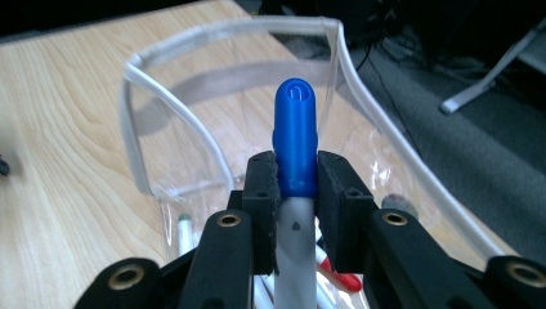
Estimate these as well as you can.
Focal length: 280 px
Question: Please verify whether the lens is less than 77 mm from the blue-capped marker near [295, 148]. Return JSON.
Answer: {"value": false}

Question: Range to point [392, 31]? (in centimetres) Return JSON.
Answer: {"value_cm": 175.0}

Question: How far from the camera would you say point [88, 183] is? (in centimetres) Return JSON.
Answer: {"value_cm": 32.6}

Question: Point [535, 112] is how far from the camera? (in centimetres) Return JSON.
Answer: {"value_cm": 160.0}

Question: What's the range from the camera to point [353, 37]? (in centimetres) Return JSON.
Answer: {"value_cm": 161.7}

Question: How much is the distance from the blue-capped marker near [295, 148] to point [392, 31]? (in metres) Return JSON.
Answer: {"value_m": 1.969}

